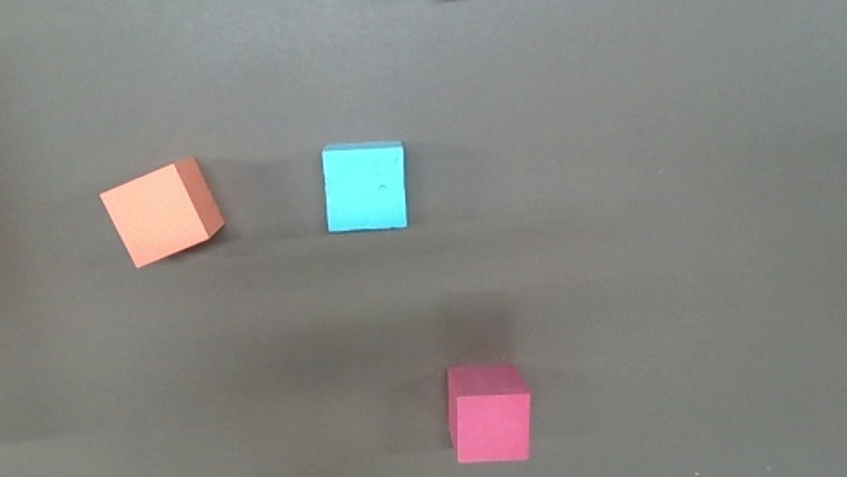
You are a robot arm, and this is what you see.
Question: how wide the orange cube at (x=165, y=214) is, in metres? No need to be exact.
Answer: About 0.08 m

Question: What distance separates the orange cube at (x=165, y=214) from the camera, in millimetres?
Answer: About 491 mm

